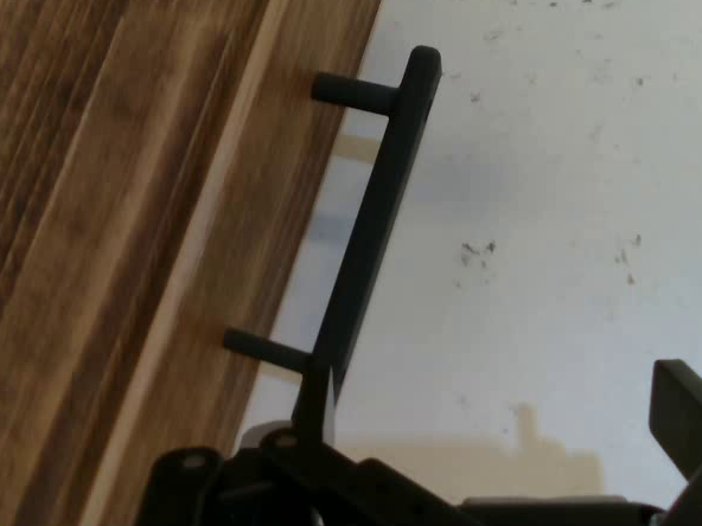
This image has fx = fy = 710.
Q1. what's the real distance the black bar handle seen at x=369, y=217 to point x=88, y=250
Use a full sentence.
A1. Taking depth into account, the black bar handle seen at x=369, y=217 and point x=88, y=250 are 11.5 centimeters apart.

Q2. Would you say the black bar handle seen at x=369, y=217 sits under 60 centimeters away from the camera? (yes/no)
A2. yes

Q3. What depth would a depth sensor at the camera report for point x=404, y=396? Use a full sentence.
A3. The z-distance from the camera to point x=404, y=396 is 36.5 centimeters.

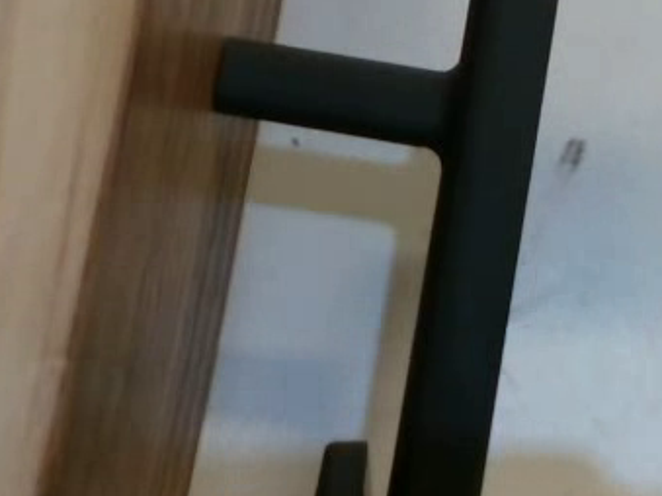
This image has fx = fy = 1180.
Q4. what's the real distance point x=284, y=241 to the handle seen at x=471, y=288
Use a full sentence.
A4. Taking depth into account, point x=284, y=241 and the handle seen at x=471, y=288 are 11.1 centimeters apart.

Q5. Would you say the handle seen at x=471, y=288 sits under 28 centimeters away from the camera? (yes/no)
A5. yes

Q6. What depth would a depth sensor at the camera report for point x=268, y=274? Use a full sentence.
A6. The z-distance from the camera to point x=268, y=274 is 26.5 centimeters.

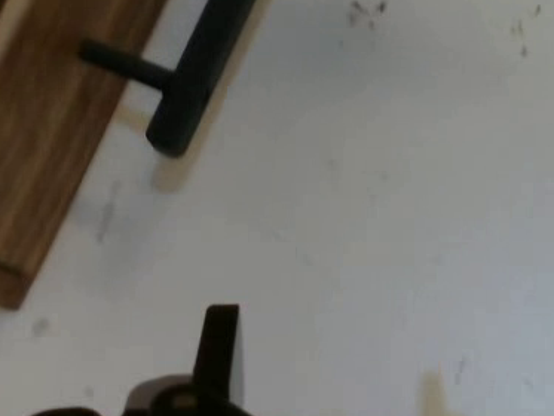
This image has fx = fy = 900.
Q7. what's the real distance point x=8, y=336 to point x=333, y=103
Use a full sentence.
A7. Taking depth into account, point x=8, y=336 and point x=333, y=103 are 18.4 centimeters apart.

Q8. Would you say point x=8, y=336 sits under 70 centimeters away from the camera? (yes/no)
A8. yes

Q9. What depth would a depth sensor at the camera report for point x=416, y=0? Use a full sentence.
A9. The z-distance from the camera to point x=416, y=0 is 42.1 centimeters.

